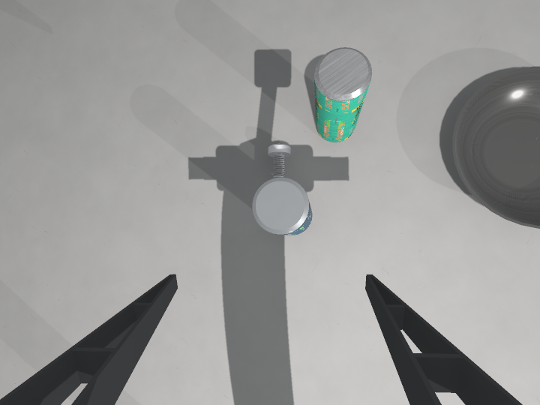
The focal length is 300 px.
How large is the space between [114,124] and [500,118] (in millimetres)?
535

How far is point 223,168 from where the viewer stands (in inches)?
16.90

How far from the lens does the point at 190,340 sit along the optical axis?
1.342ft

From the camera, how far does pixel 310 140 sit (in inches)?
16.28

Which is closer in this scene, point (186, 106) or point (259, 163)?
point (259, 163)

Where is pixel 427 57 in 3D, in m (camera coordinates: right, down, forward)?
(0.210, -0.193, 0.400)

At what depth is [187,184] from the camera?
1.427 ft

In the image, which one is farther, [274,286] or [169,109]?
[169,109]

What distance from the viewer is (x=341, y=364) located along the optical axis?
375mm

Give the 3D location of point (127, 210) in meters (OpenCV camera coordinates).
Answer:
(-0.211, 0.012, 0.446)

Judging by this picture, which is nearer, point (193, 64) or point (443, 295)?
point (443, 295)

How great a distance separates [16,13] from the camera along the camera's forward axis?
0.522m

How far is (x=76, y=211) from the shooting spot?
1.508 ft

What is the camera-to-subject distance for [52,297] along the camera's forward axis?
1.475 ft

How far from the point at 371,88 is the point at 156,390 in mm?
503

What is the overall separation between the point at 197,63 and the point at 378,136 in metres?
0.287

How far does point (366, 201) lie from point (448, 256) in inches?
4.61
